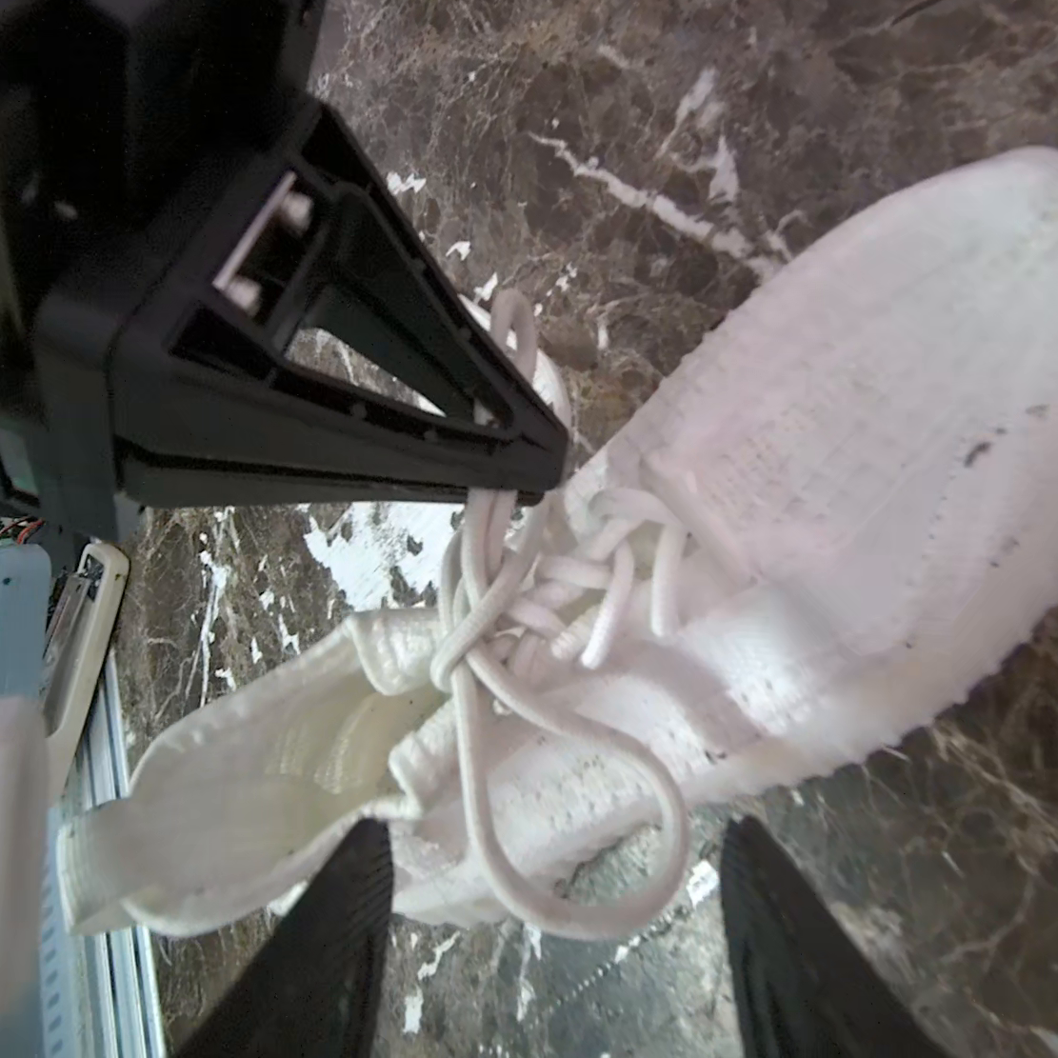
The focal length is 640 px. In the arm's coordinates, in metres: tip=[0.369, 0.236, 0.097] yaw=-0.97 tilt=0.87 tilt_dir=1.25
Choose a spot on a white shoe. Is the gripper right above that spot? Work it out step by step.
White shoe: at (832, 524)
Going straight down, the gripper lands at: (669, 793)
Offset right in the image ≈ 0.033 m
Offset up in the image ≈ 0.049 m
Image right, in the arm's axes = (cos(yaw), sin(yaw)) = (cos(-0.97), sin(-0.97)) = (0.565, -0.825)
Image up, in the arm's axes = (-sin(yaw), cos(yaw)) = (0.825, 0.565)
Move = offset right * image right + offset up * image up = 0.033 * (0.565, -0.825) + 0.049 * (0.825, 0.565) = (0.059, 0.000) m
New position = tip + move = (0.369, 0.236) + (0.059, 0.000) = (0.428, 0.236) m
Length of the move = sqrt(0.059^2 + 0.000^2) = 0.059 m
Lined up (within 0.02 m)? 0.059 >= 0.02, so no
